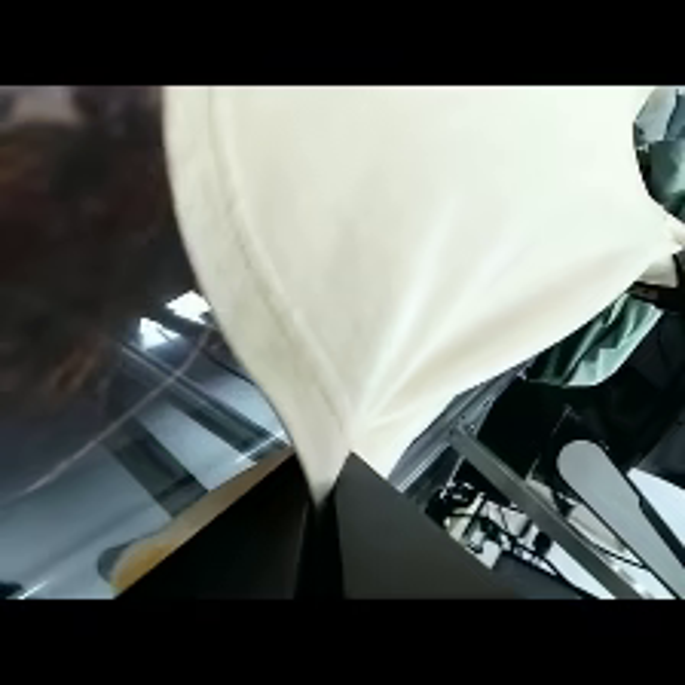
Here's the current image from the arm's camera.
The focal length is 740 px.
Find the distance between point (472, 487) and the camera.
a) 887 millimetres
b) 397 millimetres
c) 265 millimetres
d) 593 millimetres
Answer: a) 887 millimetres
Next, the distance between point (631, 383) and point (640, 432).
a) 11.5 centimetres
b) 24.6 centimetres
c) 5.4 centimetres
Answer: a) 11.5 centimetres
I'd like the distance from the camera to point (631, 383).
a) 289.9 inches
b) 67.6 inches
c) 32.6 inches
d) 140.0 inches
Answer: b) 67.6 inches
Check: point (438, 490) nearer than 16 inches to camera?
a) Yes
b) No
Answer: b) No
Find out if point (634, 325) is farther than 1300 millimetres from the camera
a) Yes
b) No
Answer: b) No
